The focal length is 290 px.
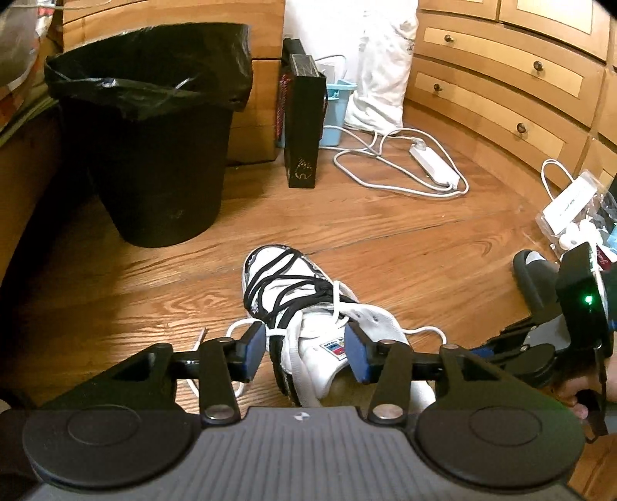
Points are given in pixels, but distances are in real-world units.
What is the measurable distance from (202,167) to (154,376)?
331 mm

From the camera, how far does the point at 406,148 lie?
0.814 metres

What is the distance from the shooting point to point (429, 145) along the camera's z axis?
0.846 m

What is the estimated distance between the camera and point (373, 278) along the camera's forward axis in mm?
386

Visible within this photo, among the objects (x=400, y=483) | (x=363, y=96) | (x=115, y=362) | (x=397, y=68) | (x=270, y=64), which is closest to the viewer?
(x=400, y=483)

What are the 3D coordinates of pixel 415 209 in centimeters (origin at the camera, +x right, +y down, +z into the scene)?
(21.9, -9.7, 53.6)

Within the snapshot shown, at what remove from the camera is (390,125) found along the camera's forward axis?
32.98 inches

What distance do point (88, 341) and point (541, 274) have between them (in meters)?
0.657

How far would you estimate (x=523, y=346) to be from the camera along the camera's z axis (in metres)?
0.188

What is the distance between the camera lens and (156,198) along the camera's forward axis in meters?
0.329

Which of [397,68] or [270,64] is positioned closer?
[270,64]

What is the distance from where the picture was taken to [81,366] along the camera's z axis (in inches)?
9.26

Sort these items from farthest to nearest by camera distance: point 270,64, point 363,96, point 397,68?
point 363,96
point 397,68
point 270,64

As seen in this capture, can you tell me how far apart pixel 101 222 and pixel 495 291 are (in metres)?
0.680

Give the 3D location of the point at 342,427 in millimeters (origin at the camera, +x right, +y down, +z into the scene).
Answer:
(8, 35, 51)

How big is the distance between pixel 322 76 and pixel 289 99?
0.234 ft

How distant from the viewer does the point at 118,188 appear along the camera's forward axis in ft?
0.987

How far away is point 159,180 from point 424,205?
0.490m

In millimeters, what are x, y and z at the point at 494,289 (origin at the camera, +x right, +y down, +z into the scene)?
(305, 50, 388)

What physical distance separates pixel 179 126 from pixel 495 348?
1.340 feet

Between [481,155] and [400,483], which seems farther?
[481,155]

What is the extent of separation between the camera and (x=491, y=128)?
0.707 meters

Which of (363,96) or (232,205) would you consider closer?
(232,205)
